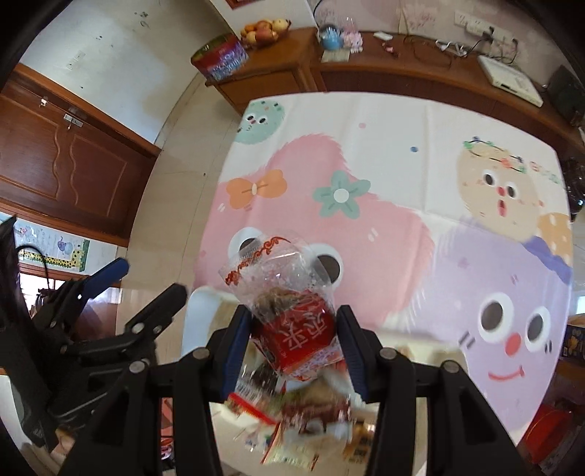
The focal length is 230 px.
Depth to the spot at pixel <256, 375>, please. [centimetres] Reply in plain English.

Roughly 24.0 cm from the viewpoint.

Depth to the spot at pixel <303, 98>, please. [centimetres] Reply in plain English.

Roughly 33.9 cm from the viewpoint.

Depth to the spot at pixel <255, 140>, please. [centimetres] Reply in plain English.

Roughly 35.4 cm from the viewpoint.

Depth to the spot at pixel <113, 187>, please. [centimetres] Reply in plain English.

Roughly 138.2 cm from the viewpoint.

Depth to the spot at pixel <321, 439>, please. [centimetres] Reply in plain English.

Roughly 18.3 cm from the viewpoint.

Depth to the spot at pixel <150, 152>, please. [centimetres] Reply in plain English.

Roughly 148.2 cm from the viewpoint.

